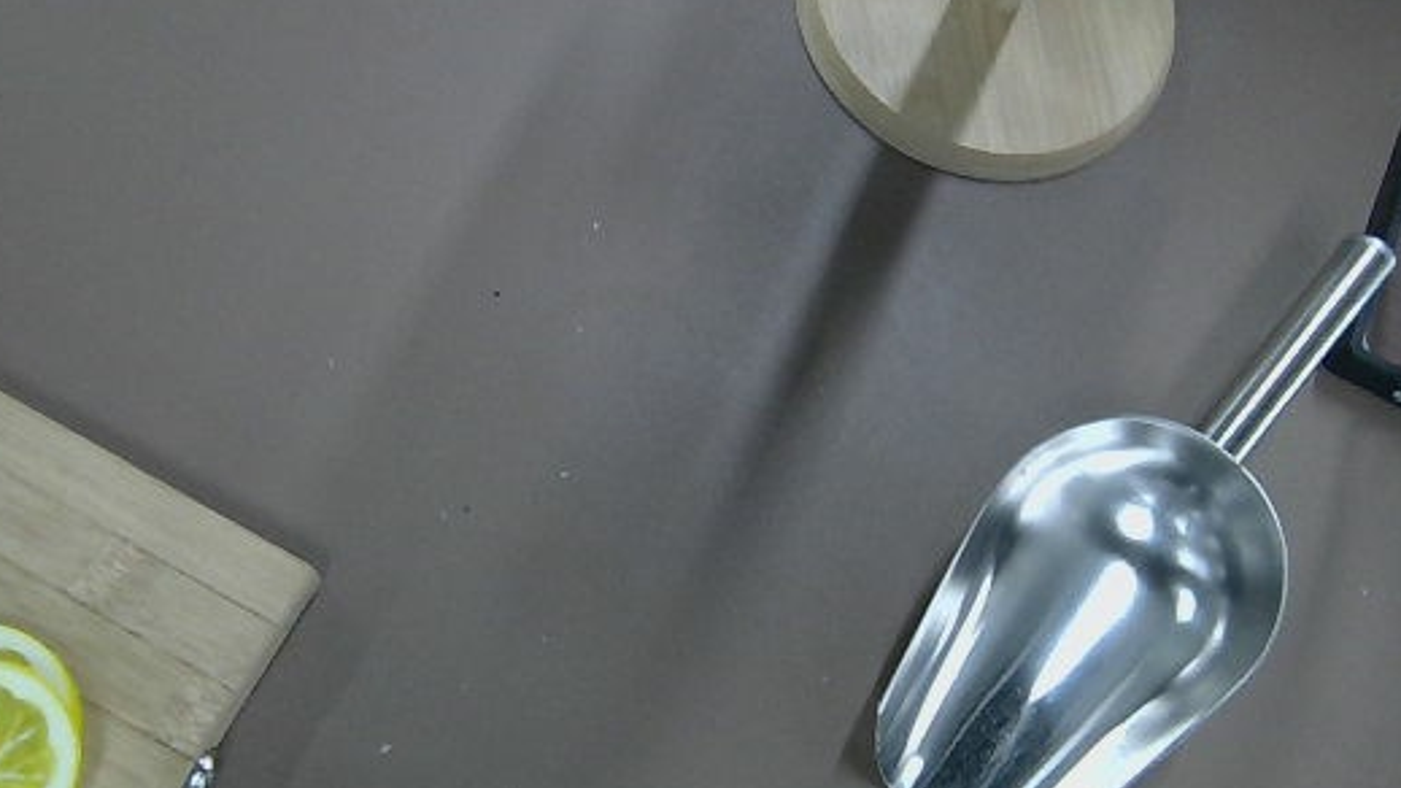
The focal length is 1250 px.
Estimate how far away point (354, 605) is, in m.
0.397
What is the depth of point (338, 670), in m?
0.391
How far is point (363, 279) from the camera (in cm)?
42.6
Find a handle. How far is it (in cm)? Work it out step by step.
Location: (1361, 260)
Edges: (1220, 444), (1378, 242)
Span in the image = √((1378 - 1220)² + (444 - 242)²) = 256 px
Real span ≈ 8.4 cm
Depth = focal length × real span / span in the image = 1250 × 8.4 / 256 = 41.0 cm
